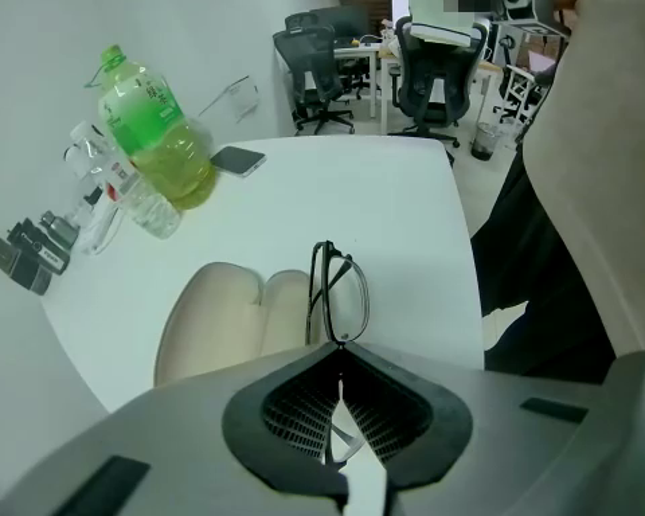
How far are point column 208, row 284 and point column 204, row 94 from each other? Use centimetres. 115.3
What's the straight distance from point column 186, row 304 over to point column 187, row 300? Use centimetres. 0.4
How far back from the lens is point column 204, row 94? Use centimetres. 79.2
